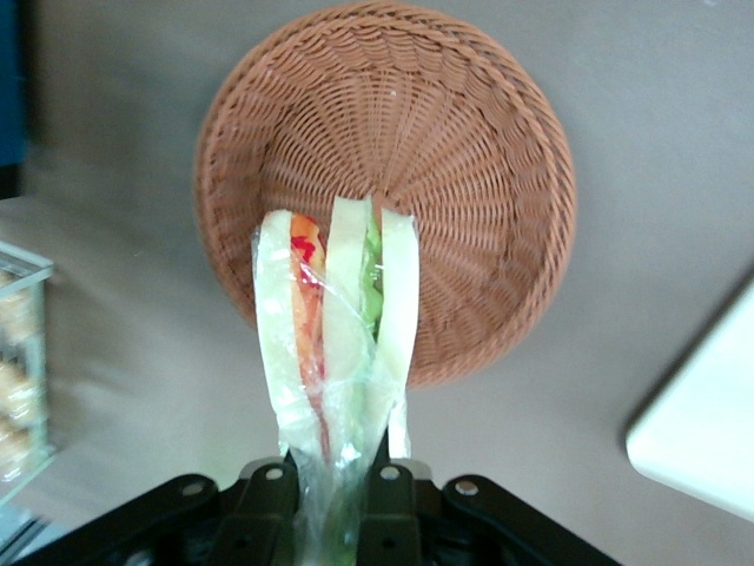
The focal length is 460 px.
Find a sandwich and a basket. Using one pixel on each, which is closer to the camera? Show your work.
Sandwich: at (336, 324), depth ≈ 13.4 cm
Basket: at (471, 152), depth ≈ 34.5 cm
Comparison: 13.4 < 34.5
Answer: sandwich
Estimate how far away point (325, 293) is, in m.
0.137
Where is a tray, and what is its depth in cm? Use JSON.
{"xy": [708, 436], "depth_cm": 41.5}
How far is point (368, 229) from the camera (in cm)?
15.7
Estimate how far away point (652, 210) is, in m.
0.353
